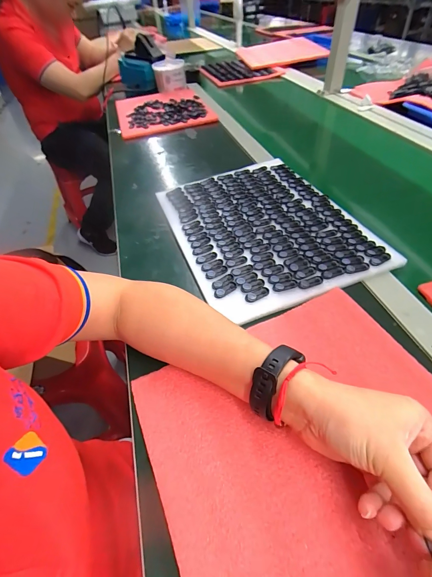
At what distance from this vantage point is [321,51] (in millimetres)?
1019

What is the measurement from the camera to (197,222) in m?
0.468

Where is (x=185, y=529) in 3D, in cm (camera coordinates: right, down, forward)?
(-2.2, 17.5, 21.7)

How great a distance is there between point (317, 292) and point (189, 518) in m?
0.256

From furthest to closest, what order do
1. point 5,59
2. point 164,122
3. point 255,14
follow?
1. point 255,14
2. point 5,59
3. point 164,122

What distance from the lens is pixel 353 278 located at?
36.5 centimetres

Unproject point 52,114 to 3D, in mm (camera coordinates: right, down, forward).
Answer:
(-637, -674, 1162)

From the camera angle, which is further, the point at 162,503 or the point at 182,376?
the point at 182,376

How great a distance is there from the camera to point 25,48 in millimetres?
971

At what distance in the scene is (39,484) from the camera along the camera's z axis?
199 millimetres

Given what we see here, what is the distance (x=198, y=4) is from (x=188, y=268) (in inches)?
91.20

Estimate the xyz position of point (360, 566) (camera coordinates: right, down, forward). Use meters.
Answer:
(0.095, 0.183, 0.197)

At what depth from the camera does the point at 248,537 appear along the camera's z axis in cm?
21.2

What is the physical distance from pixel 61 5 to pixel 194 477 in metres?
1.372

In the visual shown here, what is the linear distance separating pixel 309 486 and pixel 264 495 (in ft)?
0.115

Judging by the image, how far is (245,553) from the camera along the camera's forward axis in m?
0.207

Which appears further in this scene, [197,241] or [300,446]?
[197,241]

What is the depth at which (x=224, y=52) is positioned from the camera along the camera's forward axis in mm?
1285

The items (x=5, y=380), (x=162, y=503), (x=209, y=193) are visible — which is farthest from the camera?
(x=209, y=193)

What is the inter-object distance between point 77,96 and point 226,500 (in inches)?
51.36

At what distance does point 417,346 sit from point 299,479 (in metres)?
0.184

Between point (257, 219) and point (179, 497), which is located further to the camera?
point (257, 219)

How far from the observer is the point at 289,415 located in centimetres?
22.5
